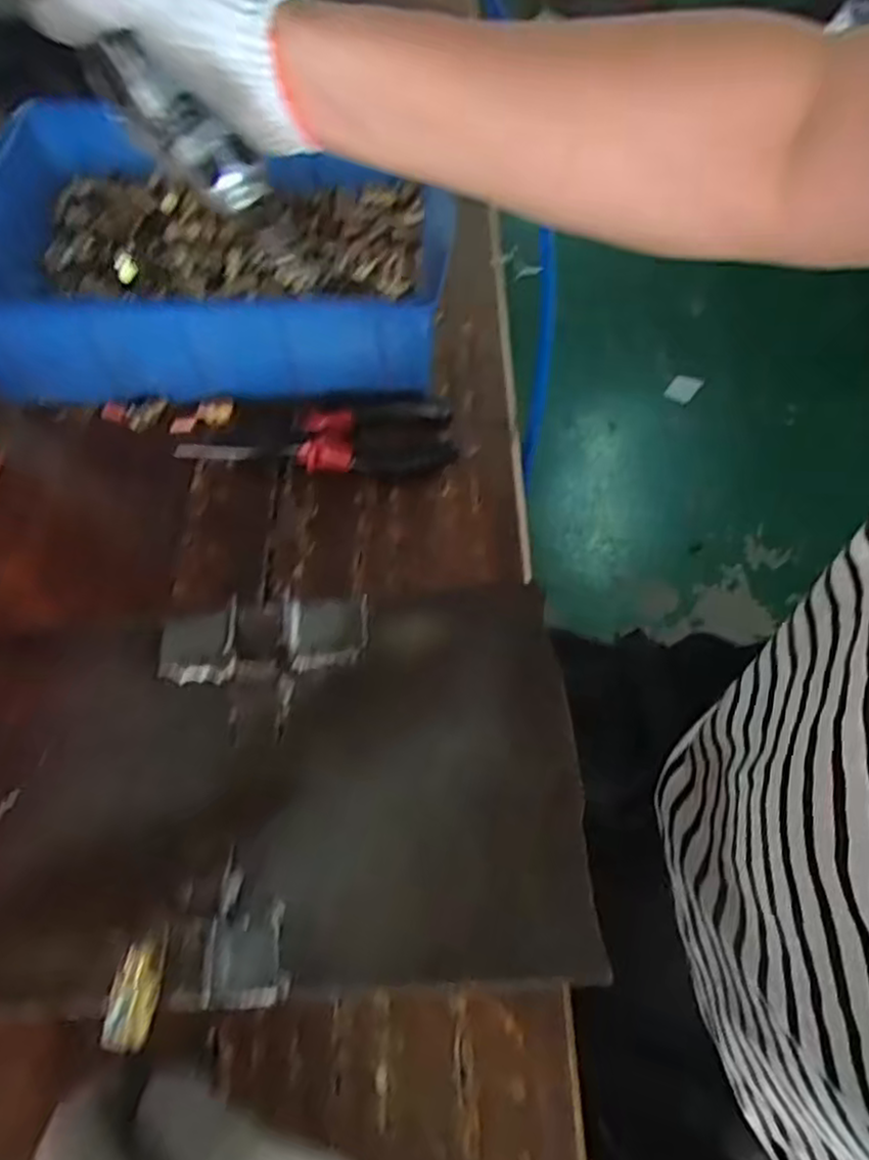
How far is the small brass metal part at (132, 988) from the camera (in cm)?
22.7
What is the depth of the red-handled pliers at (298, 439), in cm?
43.9
